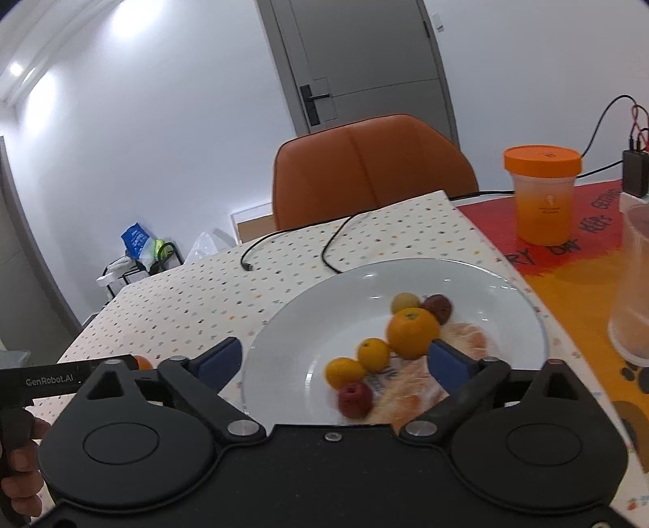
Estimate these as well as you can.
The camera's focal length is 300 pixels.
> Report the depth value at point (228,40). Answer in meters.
1.27 metres
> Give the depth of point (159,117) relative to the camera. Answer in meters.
1.46 metres
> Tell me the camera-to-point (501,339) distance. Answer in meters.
0.18 metres
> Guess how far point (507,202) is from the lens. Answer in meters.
0.43 metres
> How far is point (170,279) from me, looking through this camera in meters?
0.52 metres
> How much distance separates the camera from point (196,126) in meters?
1.50 metres
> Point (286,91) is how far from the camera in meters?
1.43 metres
